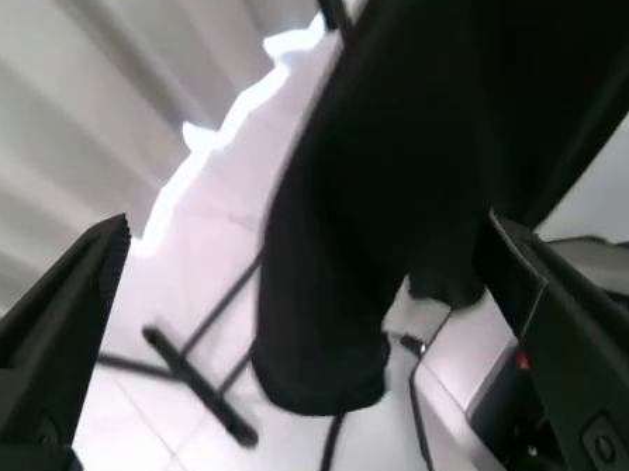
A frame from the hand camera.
[request] If you measured from the camera, would pixel [270, 125] or pixel [189, 59] be closer? Tell me briefly.
[reply] That's pixel [189, 59].
[request] If you stretched a string from pixel [270, 125] straight to pixel [182, 61], how long would it be? Tell me briefly.
[reply] It's about 31.0 centimetres.
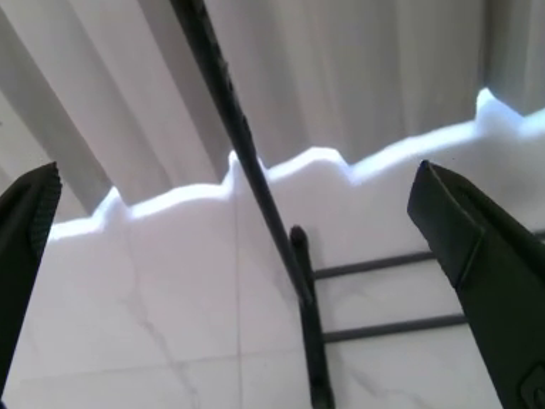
[request] If you measured from the camera, would pixel [152, 90] or pixel [171, 198] be closer? Tell me briefly.
[reply] That's pixel [152, 90].
[request] If you stretched a string from pixel [171, 198] straight to pixel [323, 260], how long would it be? Tell me briefly.
[reply] It's about 44.8 centimetres.
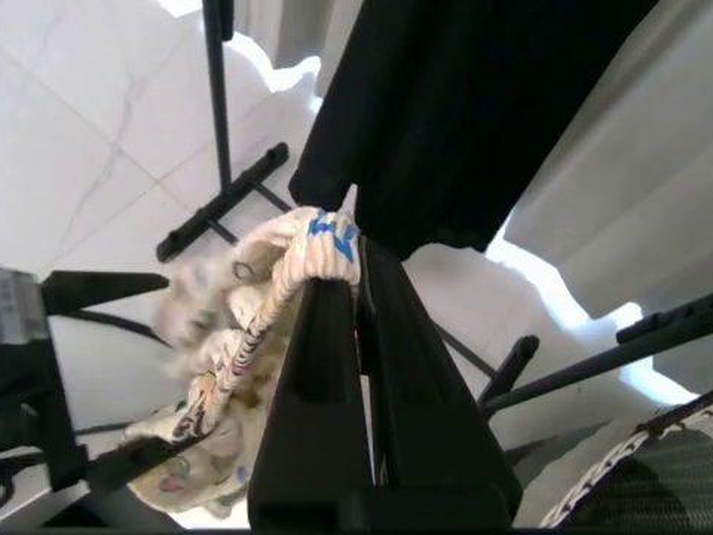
[request] If you measured from the camera, would pixel [591, 271] or pixel [495, 42] be closer? Tell me briefly.
[reply] That's pixel [495, 42].
[request] If you stretched a string from pixel [495, 42] straight to pixel [232, 109], how long would it be? Tell me briefly.
[reply] It's about 87.8 centimetres.
